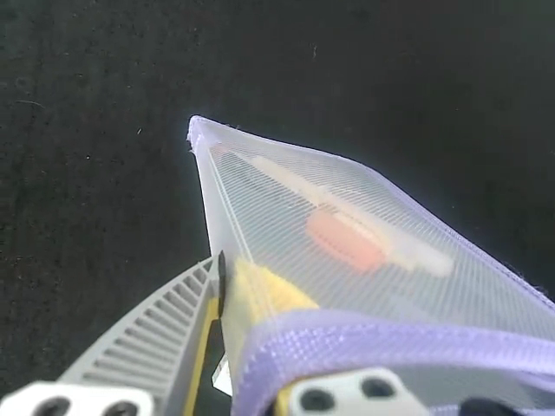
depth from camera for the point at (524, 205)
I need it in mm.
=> 327 mm.
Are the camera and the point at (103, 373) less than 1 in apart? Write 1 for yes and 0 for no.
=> 0
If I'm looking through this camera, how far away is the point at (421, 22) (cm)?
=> 32.0 cm.
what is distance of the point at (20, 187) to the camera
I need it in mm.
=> 269 mm.
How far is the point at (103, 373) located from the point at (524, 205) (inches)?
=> 13.7 in.
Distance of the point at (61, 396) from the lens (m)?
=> 0.069 m.
